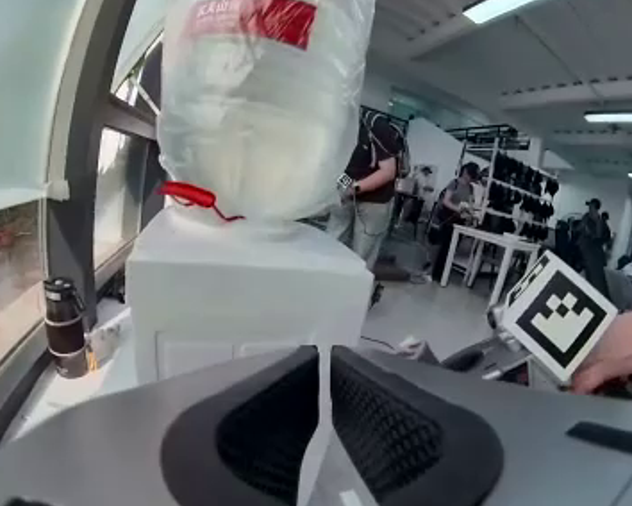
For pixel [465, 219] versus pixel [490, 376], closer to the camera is pixel [490, 376].
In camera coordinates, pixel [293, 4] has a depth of 212 mm.
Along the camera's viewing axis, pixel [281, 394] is 87 mm out.
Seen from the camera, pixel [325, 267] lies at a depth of 312 mm.
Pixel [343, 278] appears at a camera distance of 317 mm.
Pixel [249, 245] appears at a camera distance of 312 mm.
